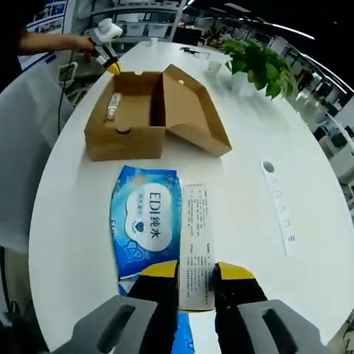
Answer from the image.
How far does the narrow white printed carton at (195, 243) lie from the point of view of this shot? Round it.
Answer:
12 centimeters
